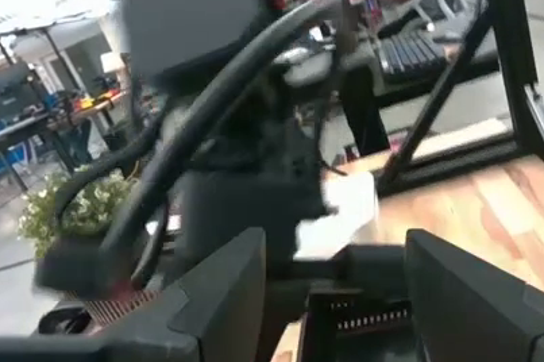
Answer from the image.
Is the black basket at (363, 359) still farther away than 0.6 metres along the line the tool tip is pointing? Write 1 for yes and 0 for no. 0
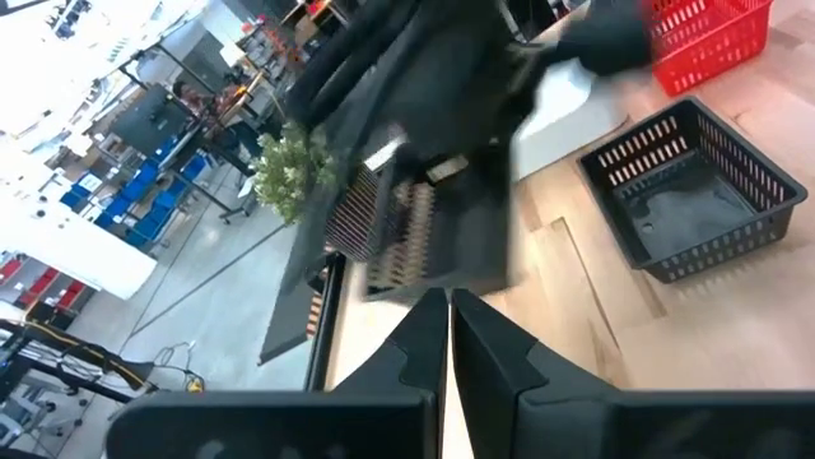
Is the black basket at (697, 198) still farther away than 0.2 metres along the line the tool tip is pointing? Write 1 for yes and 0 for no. 1
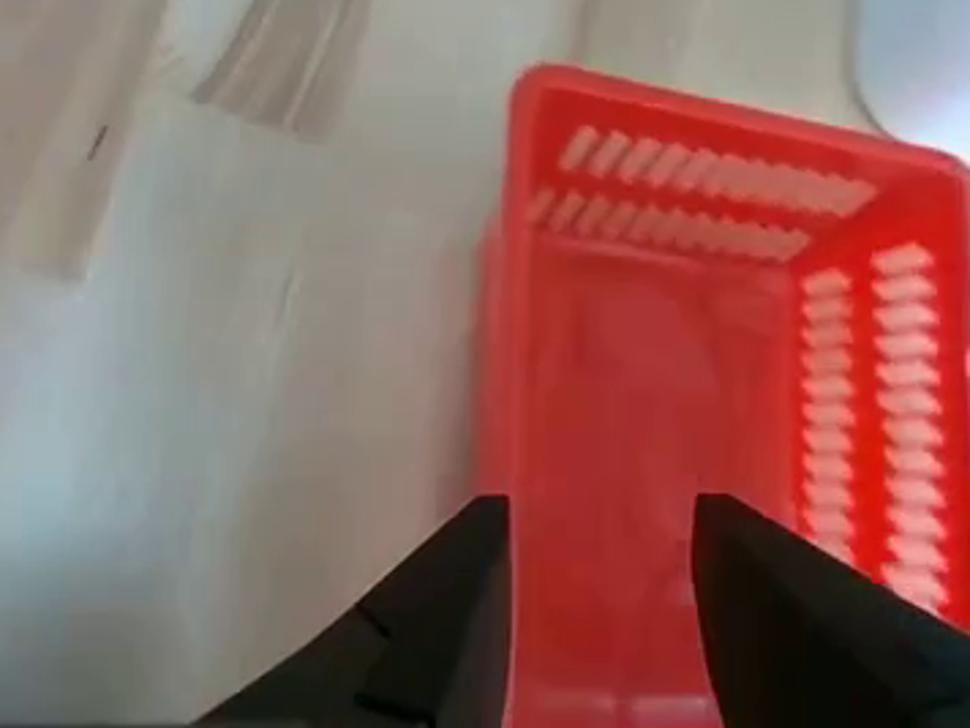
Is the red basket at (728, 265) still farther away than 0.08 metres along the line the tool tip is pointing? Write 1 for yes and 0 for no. 1
